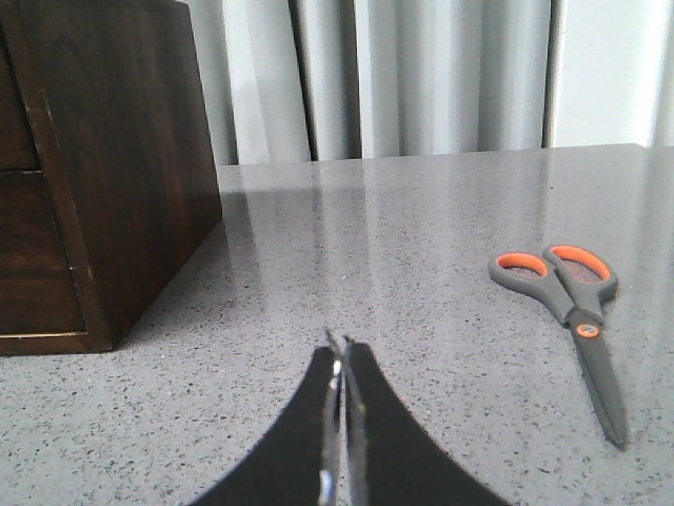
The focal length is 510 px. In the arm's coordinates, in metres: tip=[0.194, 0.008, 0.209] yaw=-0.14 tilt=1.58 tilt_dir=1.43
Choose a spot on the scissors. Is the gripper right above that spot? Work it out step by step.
Scissors: pixel (574, 308)
Spot straight below the gripper: below the image
Error right in the image ≈ 0.131 m
Error up in the image ≈ 0.175 m
Image right, in the arm's axes = (cos(yaw), sin(yaw)) = (cos(-0.14), sin(-0.14)) = (0.990, -0.140)
Image up, in the arm's axes = (-sin(yaw), cos(yaw)) = (0.140, 0.990)
Move = error right × image right + error up × image up = 0.131 × (0.990, -0.140) + 0.175 × (0.140, 0.990) = (0.154, 0.155) m
Target = tip + move = (0.194, 0.008) + (0.154, 0.155) = (0.348, 0.163) m
Distance to move = √(0.154² + 0.155²) = 0.218 m
Lined up (within 0.02 m)? 0.218 ≥ 0.02, so no
